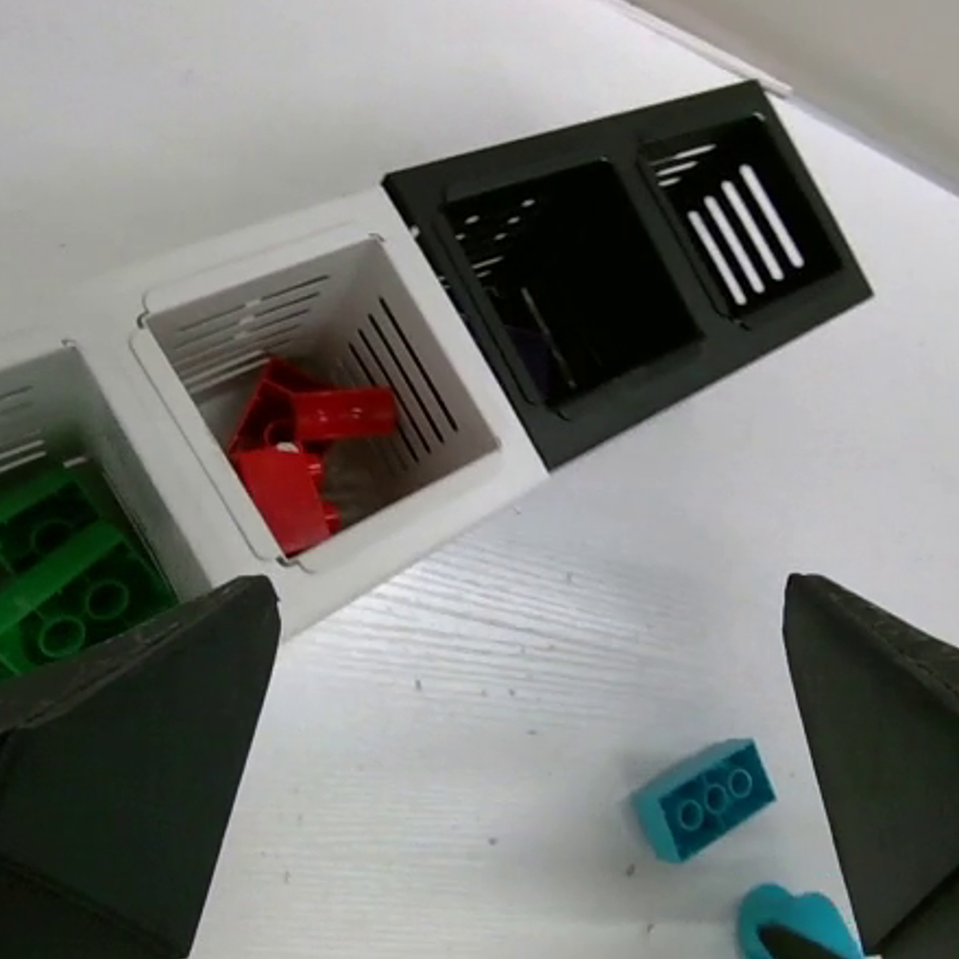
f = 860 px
### Suppose you set the black container @ (622,258) and the teal rectangular studded plastic brick @ (718,787) one over the other. Which one could be fully concealed beneath the other, the teal rectangular studded plastic brick @ (718,787) or the black container @ (622,258)?
A: the black container
B: the teal rectangular studded plastic brick
B: the teal rectangular studded plastic brick

### In a largest-first ranking, would it be wrong to place the teal rectangular studded plastic brick @ (718,787) ahead of the black container @ (622,258)?
A: no
B: yes
B: yes

